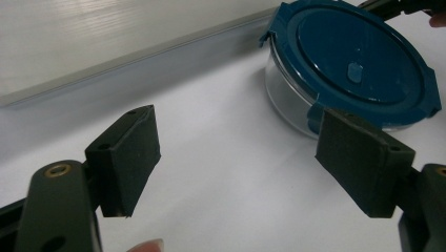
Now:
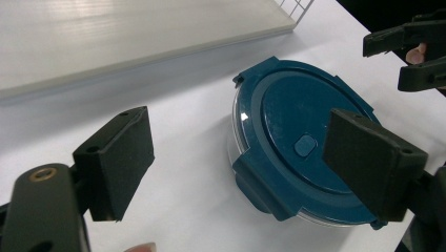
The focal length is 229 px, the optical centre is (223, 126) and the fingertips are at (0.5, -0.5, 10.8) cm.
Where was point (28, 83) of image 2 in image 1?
[37, 84]
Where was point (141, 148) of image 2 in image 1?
[148, 146]
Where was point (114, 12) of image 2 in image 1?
[117, 4]
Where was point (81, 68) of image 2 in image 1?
[88, 64]
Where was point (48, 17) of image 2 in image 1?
[52, 16]
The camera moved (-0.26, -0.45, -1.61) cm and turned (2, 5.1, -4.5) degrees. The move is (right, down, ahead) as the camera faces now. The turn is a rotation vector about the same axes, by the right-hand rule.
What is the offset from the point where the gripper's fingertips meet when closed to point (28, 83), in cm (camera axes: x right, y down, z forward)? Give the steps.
Match in image 1: (37, 84)
Lens distortion: small
With the camera's turn undone = (37, 84) rotated by (-2, -5.1, 4.5) degrees = (6, 73)
Parallax in x = 6 − 28 = -22 px
Pixels from centre = 6 − 223 = -217 px
Depth = (focal length × move right − pixels from centre × move ahead) / parallax = (229 × (-0.26) − (-217) × (-1.61)) / (-22) = (-59.54 − 349.37) / (-22) = -408.91 / (-22) = 18.6 cm
Right of the camera = (x − centre x) × depth / focal length = (28 − 223) × 18.6 / 229 = -15.8 cm
Down from the camera = (y − centre y) × depth / focal length = (83 − 126) × 18.6 / 229 = -3.5 cm
From the fingertips = (right, down, depth) − fingertips = (-15.8, -3.5, 18.6) − (0.5, -0.5, 10.8) = (-16.3, -3.0, 7.8) cm
Between the fingers? no
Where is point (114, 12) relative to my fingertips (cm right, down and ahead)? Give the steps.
Match in image 1: (117, 4)
Lens distortion: small
With the camera's turn undone = (117, 4) rotated by (-2, -5.1, 4.5) degrees = (104, 0)
Parallax in y = 0 − 12 = -12 px
Pixels from centre = 0 − 126 = -126 px
Depth = (focal length × move down − pixels from centre × move ahead) / parallax = (229 × (-0.45) − (-126) × (-1.61)) / (-12) = (-103.05 − 202.86) / (-12) = -305.91 / (-12) = 25.5 cm
Right of the camera ≈ -12.3 cm
Down from the camera ≈ -12.9 cm
From the fingertips = (right, down, depth) − fingertips = (-12.3, -12.9, 25.5) − (0.5, -0.5, 10.8) = (-12.8, -12.4, 14.7) cm
Between the fingers? no
